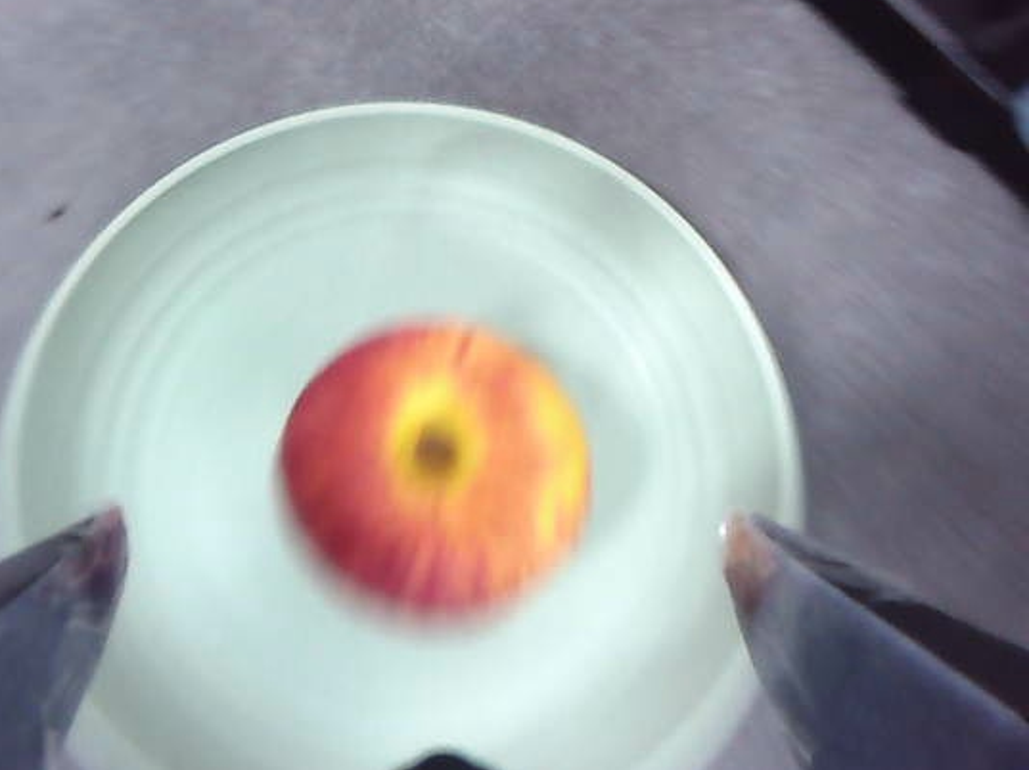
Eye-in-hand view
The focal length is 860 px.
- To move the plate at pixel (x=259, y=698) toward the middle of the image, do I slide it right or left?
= right
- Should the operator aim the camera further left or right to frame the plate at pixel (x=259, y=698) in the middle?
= left
